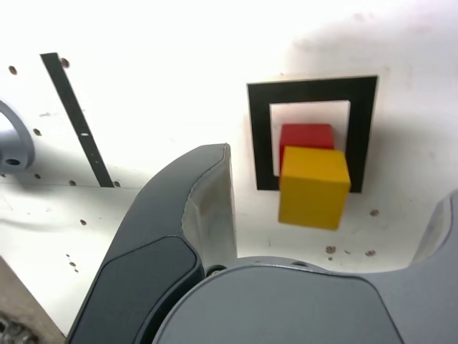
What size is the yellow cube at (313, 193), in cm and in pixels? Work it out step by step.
Physical span ≈ 5.4 cm
Opposite edges: (311, 226), (318, 149)
Span in pixels = √((318 − 311)² + (226 − 149)²) = 77 px
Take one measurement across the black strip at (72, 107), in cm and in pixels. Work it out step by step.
Physical span ≈ 14.9 cm
Opposite edges: (48, 53), (108, 186)
Span in pixels = √((108 − 48)² + (186 − 53)²) = 146 px
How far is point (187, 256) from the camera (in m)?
0.069
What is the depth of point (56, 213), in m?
0.385
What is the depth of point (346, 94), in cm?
21.3
